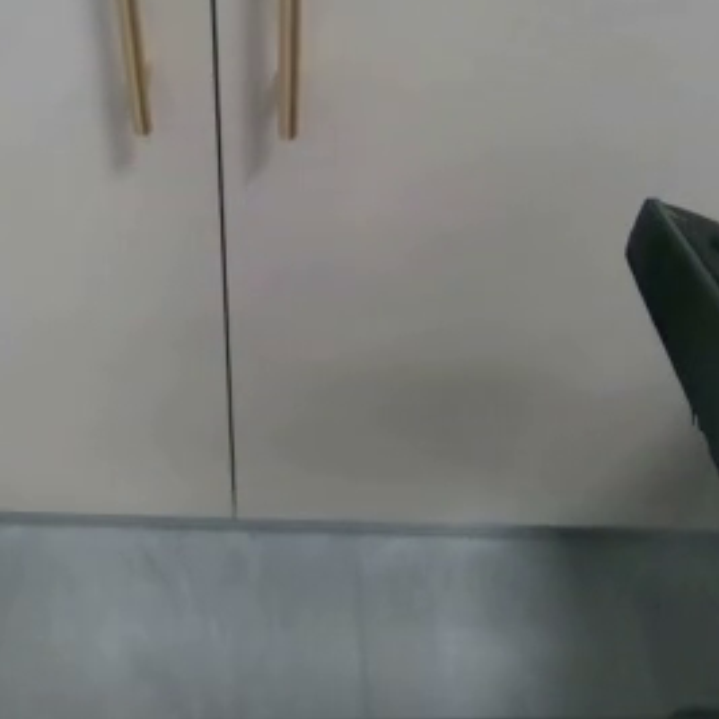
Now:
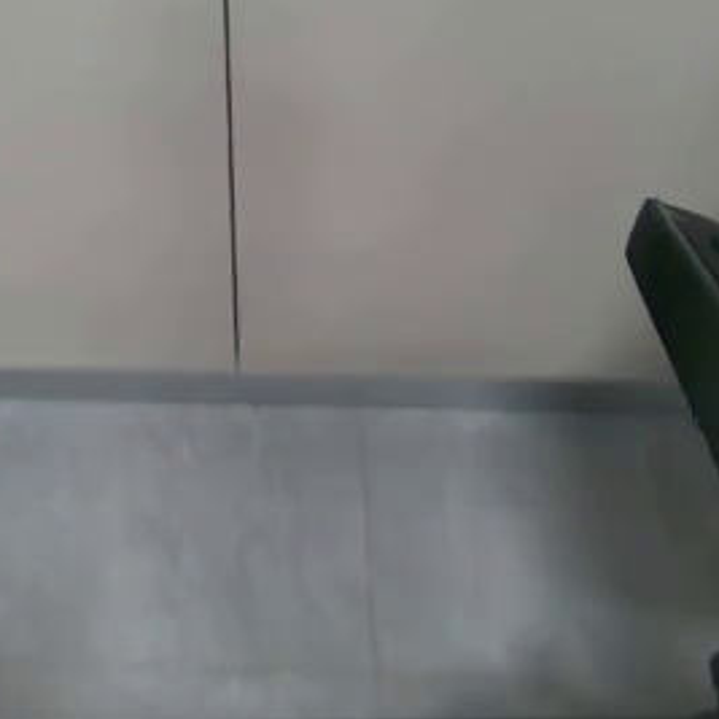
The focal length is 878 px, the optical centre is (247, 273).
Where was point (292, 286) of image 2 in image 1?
[288, 449]
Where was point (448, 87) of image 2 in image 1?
[440, 295]
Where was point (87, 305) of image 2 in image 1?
[87, 463]
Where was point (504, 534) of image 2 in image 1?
[496, 673]
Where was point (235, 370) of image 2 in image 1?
[230, 510]
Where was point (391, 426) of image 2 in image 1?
[386, 555]
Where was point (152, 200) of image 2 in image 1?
[150, 382]
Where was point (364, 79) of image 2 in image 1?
[358, 288]
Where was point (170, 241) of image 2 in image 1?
[169, 413]
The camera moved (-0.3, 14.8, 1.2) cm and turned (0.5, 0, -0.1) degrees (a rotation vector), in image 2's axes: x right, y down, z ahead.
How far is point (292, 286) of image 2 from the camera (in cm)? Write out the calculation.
Match in image 1: (288, 449)
Lens distortion: small
With the camera's turn undone = (288, 449) rotated by (-0.5, 0, 0.1) degrees = (288, 457)
Disparity in y = 457 - 286 = 171 px
Pixels from centre = 457 - 273 = 184 px
Depth = (focal length * move down - pixels from centre * move ahead) / disparity = (878 * 14.8 - 184 * 1.2) / 171 = (12994.4 - 220.8) / 171 = 12773.6 / 171 = 74.7 cm
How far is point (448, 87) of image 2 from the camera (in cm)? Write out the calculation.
Match in image 1: (440, 295)
Lens distortion: small
With the camera's turn undone = (440, 295) rotated by (-0.5, 0, 0.1) degrees = (440, 303)
Disparity in y = 303 - 87 = 216 px
Pixels from centre = 303 - 273 = 30 px
Depth = (focal length * move down - pixels from centre * move ahead) / disparity = (878 * 14.8 - 30 * 1.2) / 216 = (12994.4 - 36) / 216 = 12958.4 / 216 = 60.0 cm
